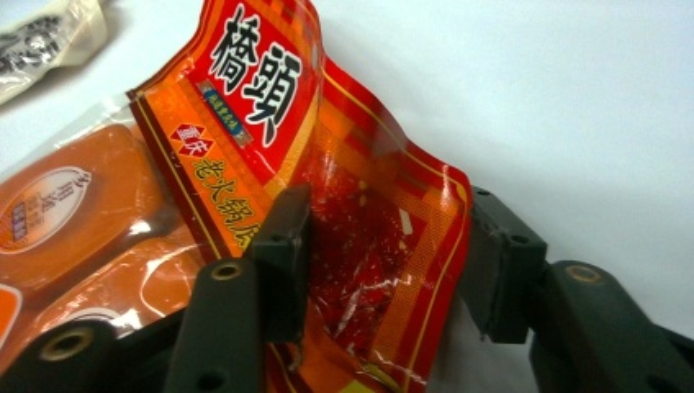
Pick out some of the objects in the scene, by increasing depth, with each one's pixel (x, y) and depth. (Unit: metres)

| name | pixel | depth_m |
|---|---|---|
| orange plastic food package | [154, 279] | 0.106 |
| orange plastic food package | [74, 207] | 0.121 |
| orange plastic food package | [254, 107] | 0.139 |
| white plastic packet | [64, 31] | 0.216 |

